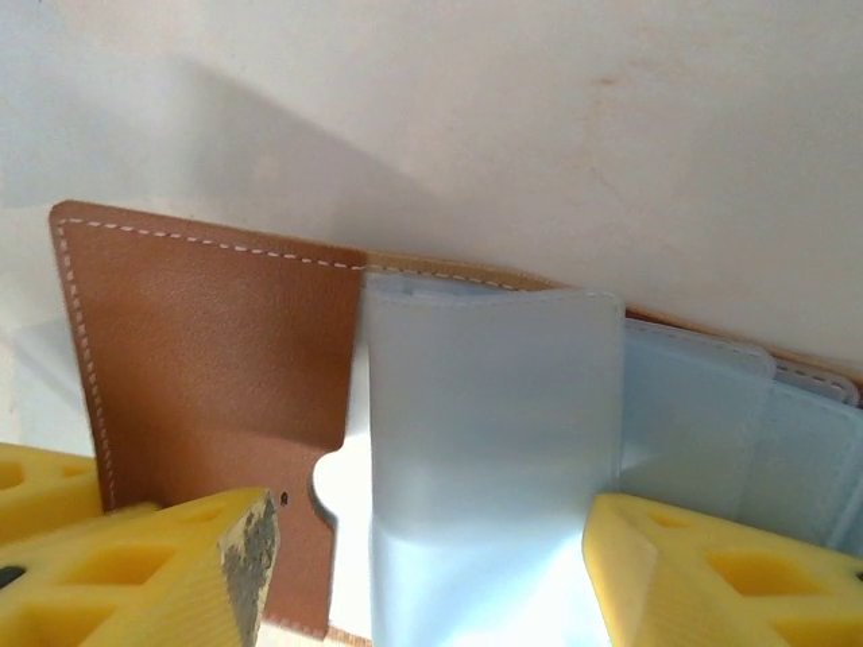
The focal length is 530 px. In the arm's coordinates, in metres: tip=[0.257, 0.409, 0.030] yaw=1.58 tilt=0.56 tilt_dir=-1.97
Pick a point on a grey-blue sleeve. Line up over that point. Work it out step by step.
Grey-blue sleeve: at (486, 444)
Where the gripper would land: (437, 512)
Gap right in the image ≈ 0.008 m
Gap up in the image ≈ 0.014 m
Image right, in the arm's axes = (cos(yaw), sin(yaw)) = (cos(1.58), sin(1.58)) = (-0.009, 1.000)
Image up, in the arm's axes = (-sin(yaw), cos(yaw)) = (-1.000, -0.009)
Move = gap right × image right + gap up × image up = 0.008 × (-0.009, 1.000) + 0.014 × (-1.000, -0.009) = (-0.014, 0.008) m
Goal = tip + move = (0.257, 0.409) + (-0.014, 0.008) = (0.243, 0.417) m
Length of the move = √((-0.014)² + 0.008²) = 0.016 m
Already lined up (within 0.02 m)? 0.016 < 0.02, so yes
